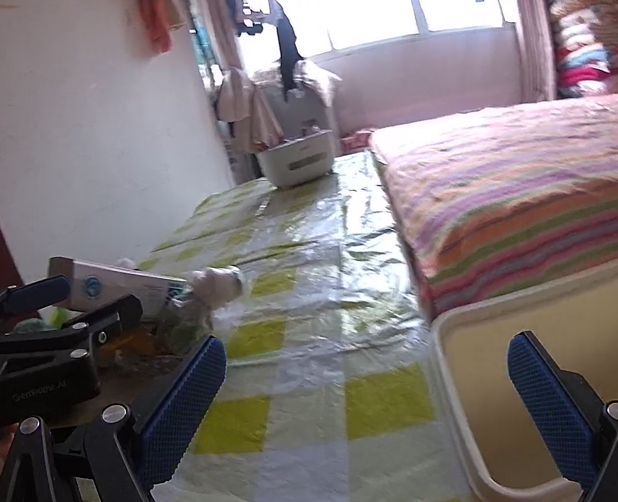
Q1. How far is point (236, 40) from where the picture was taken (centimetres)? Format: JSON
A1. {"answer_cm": 180.1}

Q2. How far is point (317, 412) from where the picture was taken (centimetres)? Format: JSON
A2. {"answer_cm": 22.9}

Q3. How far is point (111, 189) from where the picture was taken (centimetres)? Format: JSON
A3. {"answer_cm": 95.3}

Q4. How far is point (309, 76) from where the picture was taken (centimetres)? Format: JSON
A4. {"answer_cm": 210.3}

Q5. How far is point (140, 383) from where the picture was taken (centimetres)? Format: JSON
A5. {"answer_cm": 31.3}

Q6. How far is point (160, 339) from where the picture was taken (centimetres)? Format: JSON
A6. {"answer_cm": 33.9}

